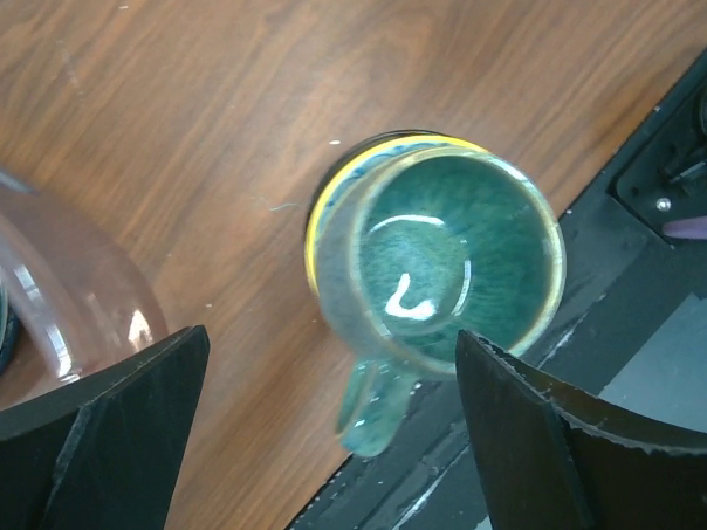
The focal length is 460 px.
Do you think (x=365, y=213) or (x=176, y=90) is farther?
(x=176, y=90)

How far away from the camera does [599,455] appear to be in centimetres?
6.4

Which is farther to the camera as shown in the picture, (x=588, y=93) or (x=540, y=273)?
(x=588, y=93)

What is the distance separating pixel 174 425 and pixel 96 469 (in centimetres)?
3.7

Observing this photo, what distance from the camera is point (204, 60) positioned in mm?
323

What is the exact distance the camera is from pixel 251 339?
34.1cm

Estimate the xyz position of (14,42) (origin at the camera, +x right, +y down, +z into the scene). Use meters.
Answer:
(-0.239, -0.157, 0.318)

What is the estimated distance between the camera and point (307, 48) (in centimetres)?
32.4

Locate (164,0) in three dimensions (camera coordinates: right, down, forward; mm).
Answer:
(-134, -187, 319)

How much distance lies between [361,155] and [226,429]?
23.6 cm

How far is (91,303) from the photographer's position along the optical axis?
33.3 cm

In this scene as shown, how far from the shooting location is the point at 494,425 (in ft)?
0.36

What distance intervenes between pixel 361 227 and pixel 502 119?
21.0 centimetres

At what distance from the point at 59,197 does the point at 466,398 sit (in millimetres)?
326

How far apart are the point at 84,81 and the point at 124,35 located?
43mm

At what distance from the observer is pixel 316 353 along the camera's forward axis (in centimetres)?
34.4

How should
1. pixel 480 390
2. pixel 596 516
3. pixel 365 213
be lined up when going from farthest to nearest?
pixel 365 213 → pixel 480 390 → pixel 596 516

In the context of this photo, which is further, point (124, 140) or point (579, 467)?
point (124, 140)

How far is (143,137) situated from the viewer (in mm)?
326

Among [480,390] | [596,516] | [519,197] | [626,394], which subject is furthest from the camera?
[626,394]

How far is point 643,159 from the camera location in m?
0.33

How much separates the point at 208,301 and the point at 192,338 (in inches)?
8.42

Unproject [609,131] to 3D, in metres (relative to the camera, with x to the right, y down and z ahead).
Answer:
(0.190, -0.099, 0.335)
